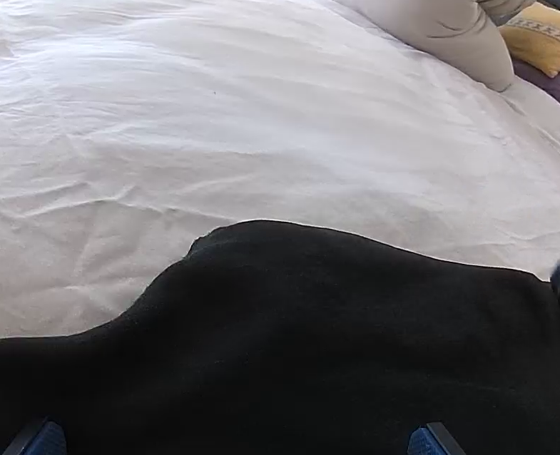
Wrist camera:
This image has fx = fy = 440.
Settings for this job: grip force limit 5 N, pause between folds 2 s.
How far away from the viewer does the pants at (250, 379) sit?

0.125 metres

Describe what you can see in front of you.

A dark, black piece of fabric fills the lower part of the view, lying on a pale, slightly wrinkled sheet. At the top right there is a beige, fabric-covered shape that looks like a person's bent leg, with something yellow beside it. Two blue tips show at the bottom edge.

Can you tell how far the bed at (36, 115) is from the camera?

0.207 metres

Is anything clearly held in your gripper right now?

Not clearly; black fabric lies between the tips

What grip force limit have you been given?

5 N

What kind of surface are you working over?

It is a soft, pale sheet with wrinkles, which looks like the top of a bed.

